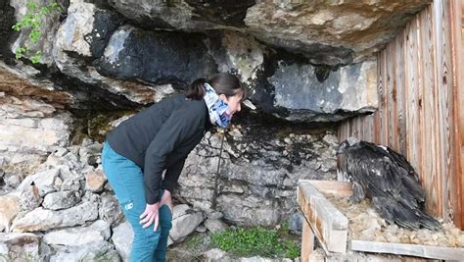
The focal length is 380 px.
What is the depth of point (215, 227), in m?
4.363
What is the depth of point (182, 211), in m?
4.303
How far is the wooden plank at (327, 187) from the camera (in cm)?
274.6
